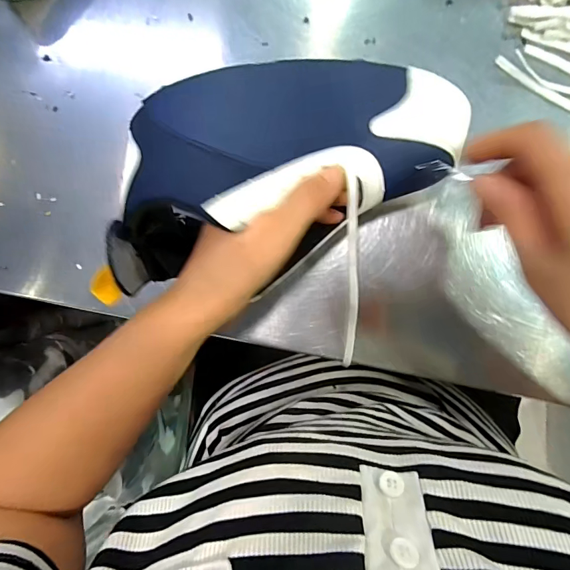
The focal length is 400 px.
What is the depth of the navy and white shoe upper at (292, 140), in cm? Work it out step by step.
Edges: (106, 231), (469, 101)
Actual size: about 24.0 cm
Size in pixels = sqrt((469 - 106)^2 + (231 - 101)^2) = 386 px
Distance = focal length * actual size / size in pixels = 400 * 24.0 / 386 = 24.9 cm
